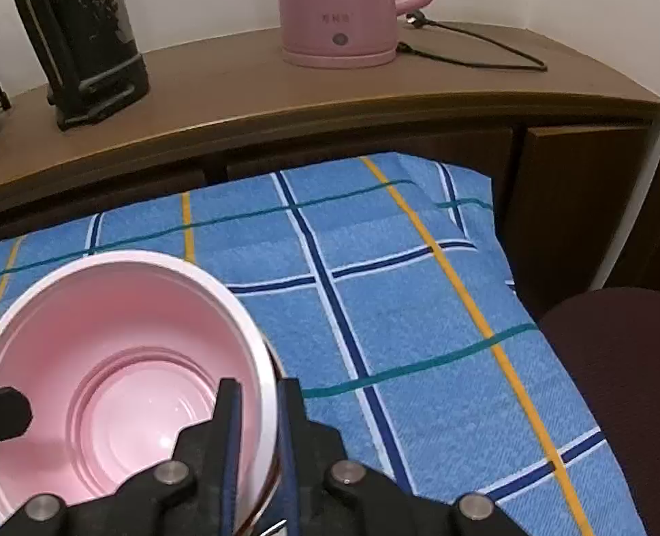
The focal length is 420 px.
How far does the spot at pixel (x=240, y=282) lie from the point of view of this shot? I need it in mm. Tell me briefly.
Approximately 256mm.
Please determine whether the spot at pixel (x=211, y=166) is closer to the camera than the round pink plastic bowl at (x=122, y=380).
No
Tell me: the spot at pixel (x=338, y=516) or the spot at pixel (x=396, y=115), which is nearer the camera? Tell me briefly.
the spot at pixel (x=338, y=516)
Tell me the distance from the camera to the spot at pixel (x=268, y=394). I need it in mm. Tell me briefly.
Around 115mm.
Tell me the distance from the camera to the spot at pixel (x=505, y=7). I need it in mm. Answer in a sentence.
It's about 722mm away.
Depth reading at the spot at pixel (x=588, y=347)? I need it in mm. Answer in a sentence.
The camera is 390mm from the spot at pixel (x=588, y=347).
